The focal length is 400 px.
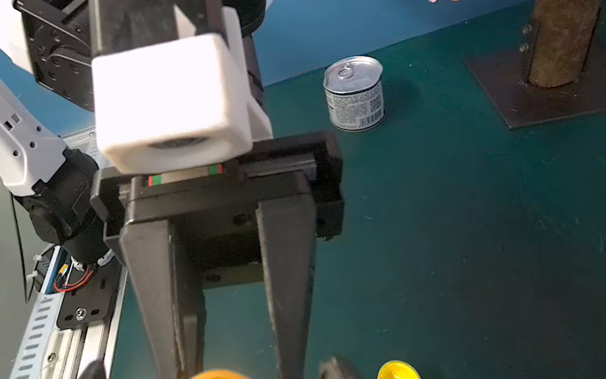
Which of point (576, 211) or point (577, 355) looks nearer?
point (577, 355)

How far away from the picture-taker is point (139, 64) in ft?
0.261

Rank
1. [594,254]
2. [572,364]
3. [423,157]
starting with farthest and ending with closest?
[423,157]
[594,254]
[572,364]

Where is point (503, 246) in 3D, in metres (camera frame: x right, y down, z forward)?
(0.179, 0.047, 0.437)

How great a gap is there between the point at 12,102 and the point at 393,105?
1.595 ft

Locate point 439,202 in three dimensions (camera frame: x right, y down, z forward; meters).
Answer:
(0.138, 0.011, 0.481)

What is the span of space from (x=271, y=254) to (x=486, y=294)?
0.314 m

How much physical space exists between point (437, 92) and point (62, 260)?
1.855 ft

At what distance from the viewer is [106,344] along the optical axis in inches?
16.92

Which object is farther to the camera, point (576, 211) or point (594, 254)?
point (576, 211)

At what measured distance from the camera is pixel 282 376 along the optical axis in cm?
13.8

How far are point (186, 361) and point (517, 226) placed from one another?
38.9 cm

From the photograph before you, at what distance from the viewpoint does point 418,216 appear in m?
0.473

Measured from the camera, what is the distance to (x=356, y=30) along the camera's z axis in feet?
2.231

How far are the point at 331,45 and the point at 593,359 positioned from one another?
0.497 m

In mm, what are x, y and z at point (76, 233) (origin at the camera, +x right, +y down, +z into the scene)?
(-273, 50, 445)

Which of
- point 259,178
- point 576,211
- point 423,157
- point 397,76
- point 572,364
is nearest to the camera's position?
point 259,178

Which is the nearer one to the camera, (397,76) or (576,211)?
(576,211)

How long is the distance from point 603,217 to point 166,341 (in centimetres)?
43.4

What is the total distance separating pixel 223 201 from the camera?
0.506 feet

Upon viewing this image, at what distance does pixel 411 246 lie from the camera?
0.453 meters

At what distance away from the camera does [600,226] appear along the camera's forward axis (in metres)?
0.436

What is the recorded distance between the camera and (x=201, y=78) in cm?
8.1
